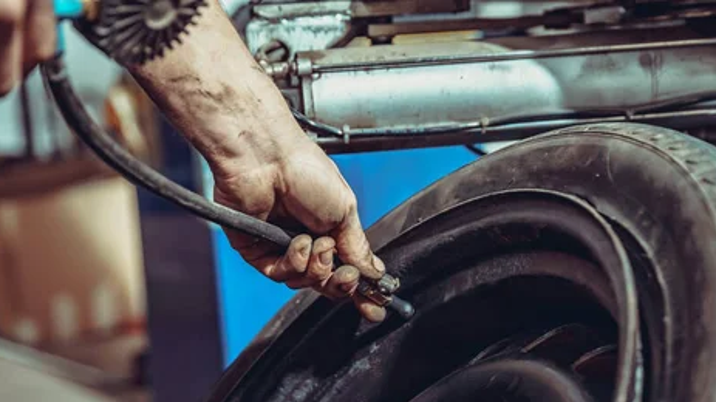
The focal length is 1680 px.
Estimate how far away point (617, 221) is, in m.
1.238
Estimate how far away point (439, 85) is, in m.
1.560
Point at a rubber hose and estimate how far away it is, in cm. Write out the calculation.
Position in the image: (144, 170)
Endpoints: (42, 74), (286, 248)
Apparent size = √((286 − 42)² + (248 − 74)²) = 300 px
Actual size ≈ 22.0 cm
Depth = focal length × actual size / apparent size = 1680 × 22.0 / 300 = 123.2 cm
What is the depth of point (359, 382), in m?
1.473
